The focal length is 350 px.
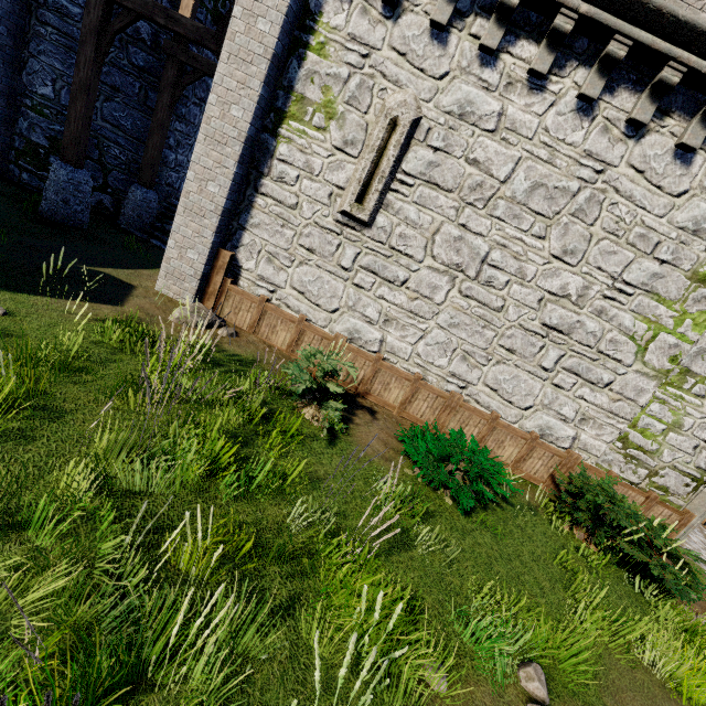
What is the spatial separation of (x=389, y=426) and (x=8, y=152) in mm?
13633

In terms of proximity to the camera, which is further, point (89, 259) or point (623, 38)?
point (89, 259)

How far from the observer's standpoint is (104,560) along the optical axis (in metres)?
3.01

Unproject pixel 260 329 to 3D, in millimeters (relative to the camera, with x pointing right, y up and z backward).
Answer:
(-2198, 566, -8422)

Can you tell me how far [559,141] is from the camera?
22.0 ft

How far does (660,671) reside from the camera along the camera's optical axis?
486 centimetres

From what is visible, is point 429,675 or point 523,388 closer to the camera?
point 429,675

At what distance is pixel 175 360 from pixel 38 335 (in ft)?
5.82

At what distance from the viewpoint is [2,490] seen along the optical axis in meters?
3.04

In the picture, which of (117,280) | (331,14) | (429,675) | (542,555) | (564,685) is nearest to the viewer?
(429,675)

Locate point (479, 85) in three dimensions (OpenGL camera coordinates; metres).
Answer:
(2.38, 5.04, -6.65)

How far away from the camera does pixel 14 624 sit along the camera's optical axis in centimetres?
246

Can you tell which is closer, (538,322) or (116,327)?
(116,327)

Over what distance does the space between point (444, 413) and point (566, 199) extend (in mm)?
5055

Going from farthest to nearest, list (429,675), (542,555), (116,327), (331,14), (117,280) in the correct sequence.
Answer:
1. (117,280)
2. (331,14)
3. (542,555)
4. (116,327)
5. (429,675)

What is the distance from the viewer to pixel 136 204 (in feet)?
36.9

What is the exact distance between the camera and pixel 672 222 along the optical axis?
22.2 ft

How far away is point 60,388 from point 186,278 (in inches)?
169

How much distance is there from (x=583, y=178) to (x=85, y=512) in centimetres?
912

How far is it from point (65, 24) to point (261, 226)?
27.3ft

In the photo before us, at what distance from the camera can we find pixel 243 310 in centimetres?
836

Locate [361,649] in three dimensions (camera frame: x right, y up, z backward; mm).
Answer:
(77, -2773, -3305)

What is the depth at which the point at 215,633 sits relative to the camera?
297 cm
